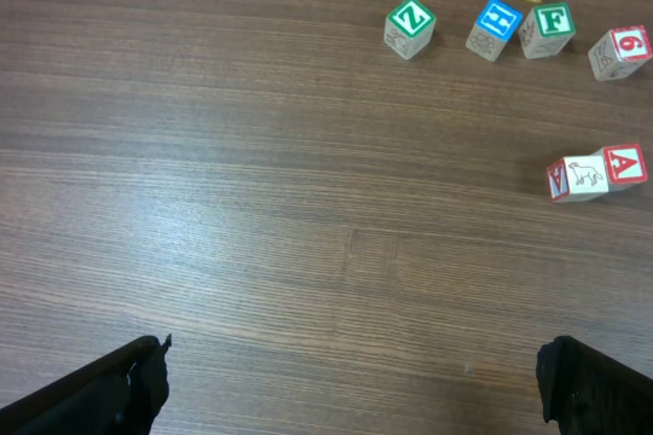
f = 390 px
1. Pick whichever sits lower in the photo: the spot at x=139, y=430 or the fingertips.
the spot at x=139, y=430
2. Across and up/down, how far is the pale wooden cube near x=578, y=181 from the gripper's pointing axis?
6.3 in to the right, 1.2 in down
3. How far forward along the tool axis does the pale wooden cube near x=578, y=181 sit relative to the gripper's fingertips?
7.9 in
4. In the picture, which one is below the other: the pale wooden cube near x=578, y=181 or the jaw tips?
the jaw tips
